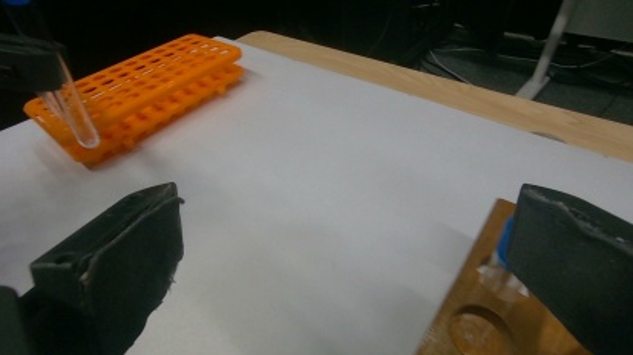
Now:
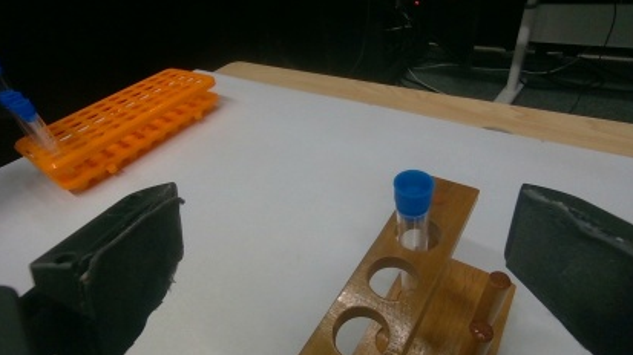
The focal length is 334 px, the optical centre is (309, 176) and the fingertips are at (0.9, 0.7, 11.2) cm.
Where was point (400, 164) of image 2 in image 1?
[443, 169]
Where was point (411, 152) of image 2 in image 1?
[455, 156]
